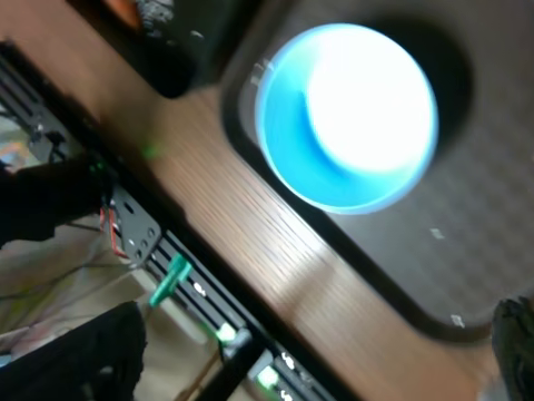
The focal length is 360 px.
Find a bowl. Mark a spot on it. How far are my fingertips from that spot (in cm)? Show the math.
Where the fingertips would meet: pixel (309, 331), depth ≈ 9.5 cm
Bowl: pixel (347, 106), depth ≈ 27.6 cm
Ahead = object depth - fingertip depth = 27.6 - 9.5 = 18.1 cm
Right of the fingertips ≈ 2.9 cm
Down from the fingertips ≈ -10.5 cm
Distance = sqrt(ahead^2 + right^2 + down^2) = sqrt(18.1^2 + 2.9^2 + (-10.5)^2) = 21.1 cm
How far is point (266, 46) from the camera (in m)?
0.288
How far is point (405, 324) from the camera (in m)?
0.303
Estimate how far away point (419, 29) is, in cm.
24.5
